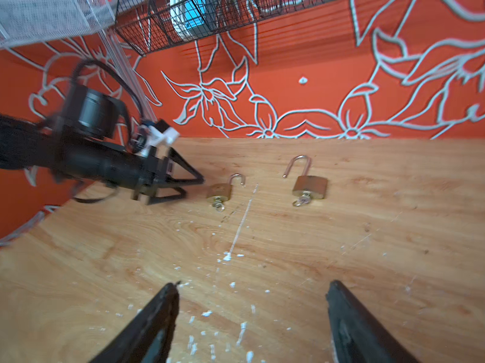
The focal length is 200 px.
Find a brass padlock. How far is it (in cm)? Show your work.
Location: (221, 191)
Opposite edges: (211, 204), (237, 173)
Size in the image = sqrt((237 - 211)^2 + (204 - 173)^2) = 40 px
Physical size ≈ 9.6 cm
Distance = focal length * physical size / size in the image = 200 * 9.6 / 40 = 48.0 cm
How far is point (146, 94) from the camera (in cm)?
77.8
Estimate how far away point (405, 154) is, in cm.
40.9
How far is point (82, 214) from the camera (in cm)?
51.6
